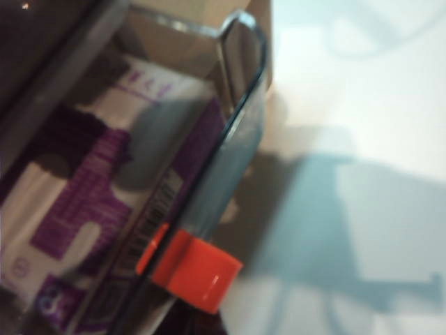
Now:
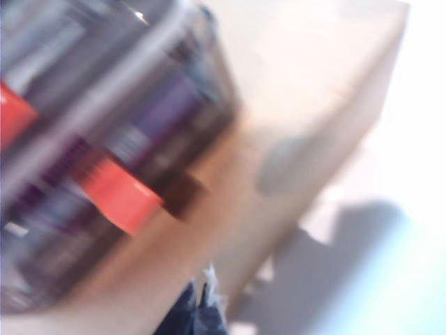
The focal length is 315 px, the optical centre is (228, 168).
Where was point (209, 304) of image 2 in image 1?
on the gripper
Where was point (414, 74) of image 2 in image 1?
[294, 44]
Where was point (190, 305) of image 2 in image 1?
on the gripper
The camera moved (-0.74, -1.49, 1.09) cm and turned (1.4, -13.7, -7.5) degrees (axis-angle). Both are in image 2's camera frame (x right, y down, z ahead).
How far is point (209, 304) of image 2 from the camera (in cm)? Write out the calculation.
Match in image 1: it moves with the camera, so can't triangulate
Estimated depth ~ 8.5 cm
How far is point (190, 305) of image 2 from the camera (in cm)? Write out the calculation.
Match in image 1: it moves with the camera, so can't triangulate
Estimated depth ~ 8.5 cm
